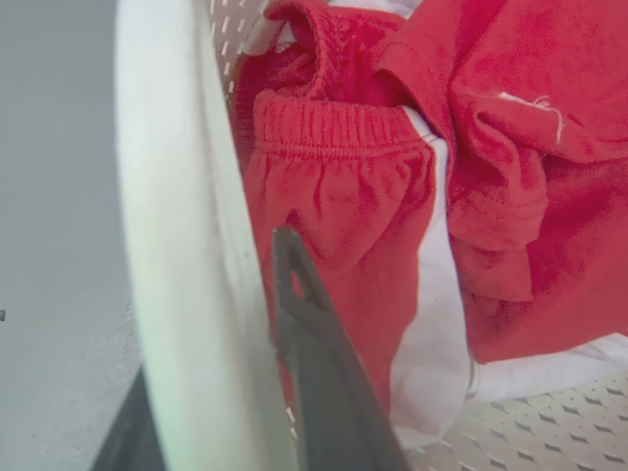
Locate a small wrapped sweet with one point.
There isn't a small wrapped sweet in this view.
Estimate the camera's range to the red clothes @ <546, 128>. Tell me briefly.
Close to 6.8 inches.
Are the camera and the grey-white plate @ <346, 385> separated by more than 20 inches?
I can't spot any grey-white plate.
